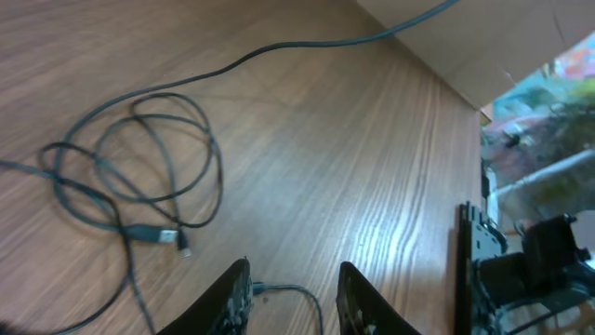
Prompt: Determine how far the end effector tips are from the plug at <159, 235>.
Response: Around 22.4 cm to the plug at <159, 235>.

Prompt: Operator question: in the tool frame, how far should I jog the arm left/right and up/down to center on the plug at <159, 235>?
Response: Shift 12.8 cm to the left and 10.6 cm down.

